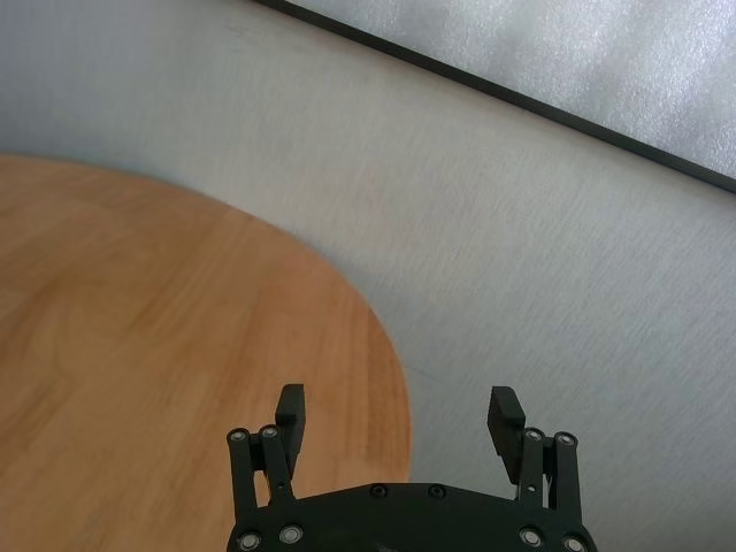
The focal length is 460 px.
Input: Point (52, 83) vs point (665, 282): is the first one farther from the camera?
Output: yes
Input: What's farther from the viewpoint: point (135, 50) or point (301, 368)?
Output: point (135, 50)
Input: How much distance separates the camera from point (457, 185)?
Output: 20.2 inches
Input: hey which is further back, point (491, 488) or point (696, 37)
Output: point (491, 488)
